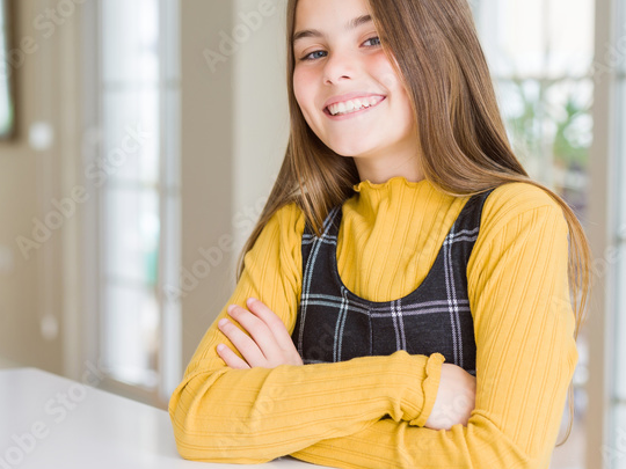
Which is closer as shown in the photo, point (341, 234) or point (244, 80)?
point (341, 234)

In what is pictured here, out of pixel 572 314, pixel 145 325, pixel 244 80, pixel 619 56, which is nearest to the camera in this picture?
pixel 572 314

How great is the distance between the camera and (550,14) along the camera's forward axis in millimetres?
2585

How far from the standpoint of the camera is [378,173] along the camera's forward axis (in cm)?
128

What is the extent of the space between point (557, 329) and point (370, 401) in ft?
0.72

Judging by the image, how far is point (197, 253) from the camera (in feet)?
10.7

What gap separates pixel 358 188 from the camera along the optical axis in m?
1.28

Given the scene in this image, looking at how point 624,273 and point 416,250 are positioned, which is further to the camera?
point 624,273

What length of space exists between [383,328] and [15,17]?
11.1 ft

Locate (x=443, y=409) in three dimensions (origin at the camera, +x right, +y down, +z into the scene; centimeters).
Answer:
(13, 18, 103)

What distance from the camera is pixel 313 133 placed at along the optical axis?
1348 mm

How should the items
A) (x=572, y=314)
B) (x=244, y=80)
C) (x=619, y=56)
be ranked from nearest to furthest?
1. (x=572, y=314)
2. (x=619, y=56)
3. (x=244, y=80)

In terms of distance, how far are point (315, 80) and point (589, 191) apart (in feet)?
4.44

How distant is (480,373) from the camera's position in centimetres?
104

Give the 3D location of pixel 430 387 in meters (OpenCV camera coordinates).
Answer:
(0.12, 0.15, 1.01)

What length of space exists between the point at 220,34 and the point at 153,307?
121 cm

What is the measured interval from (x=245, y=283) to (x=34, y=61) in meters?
3.11

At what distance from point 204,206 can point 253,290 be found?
2.00 meters

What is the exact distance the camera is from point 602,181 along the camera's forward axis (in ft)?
7.77

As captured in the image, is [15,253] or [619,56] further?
[15,253]

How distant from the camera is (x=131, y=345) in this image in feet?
13.1

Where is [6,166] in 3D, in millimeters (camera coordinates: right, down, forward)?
(-1277, -285, 4221)

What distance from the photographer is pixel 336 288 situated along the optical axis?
1242mm
